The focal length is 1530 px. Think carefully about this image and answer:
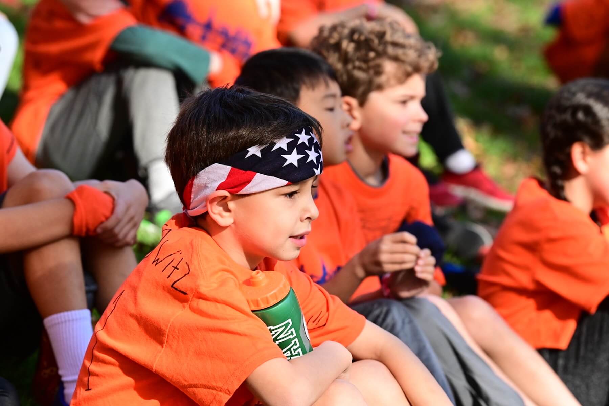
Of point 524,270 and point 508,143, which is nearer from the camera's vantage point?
point 524,270

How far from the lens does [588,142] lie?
664 centimetres

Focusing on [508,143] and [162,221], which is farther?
[508,143]

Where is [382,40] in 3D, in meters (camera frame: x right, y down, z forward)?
(0.36, -0.75, 7.08)

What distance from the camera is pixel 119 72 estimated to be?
7.74 metres

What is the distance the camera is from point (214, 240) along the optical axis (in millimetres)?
4062

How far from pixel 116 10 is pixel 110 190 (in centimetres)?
273

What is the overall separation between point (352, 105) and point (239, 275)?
3193 mm

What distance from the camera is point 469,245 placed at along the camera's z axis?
9.02 meters

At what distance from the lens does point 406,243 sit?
516cm

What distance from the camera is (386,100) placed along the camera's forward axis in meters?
7.01

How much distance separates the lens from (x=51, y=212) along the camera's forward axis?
474cm

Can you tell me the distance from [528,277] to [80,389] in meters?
2.81

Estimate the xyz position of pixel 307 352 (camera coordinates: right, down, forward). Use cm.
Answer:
(1, 39, 398)

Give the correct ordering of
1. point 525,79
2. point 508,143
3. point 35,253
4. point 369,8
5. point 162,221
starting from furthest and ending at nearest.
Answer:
point 525,79 → point 508,143 → point 369,8 → point 162,221 → point 35,253

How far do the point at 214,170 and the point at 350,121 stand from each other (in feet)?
7.47

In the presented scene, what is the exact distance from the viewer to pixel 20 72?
416 inches

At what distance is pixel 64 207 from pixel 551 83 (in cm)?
1156

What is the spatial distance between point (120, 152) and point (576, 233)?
2846mm

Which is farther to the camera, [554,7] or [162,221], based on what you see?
[554,7]

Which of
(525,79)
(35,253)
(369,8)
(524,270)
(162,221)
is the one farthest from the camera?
(525,79)

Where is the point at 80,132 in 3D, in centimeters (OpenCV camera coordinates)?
(-114, -36, 774)

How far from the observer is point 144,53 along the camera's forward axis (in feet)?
24.7
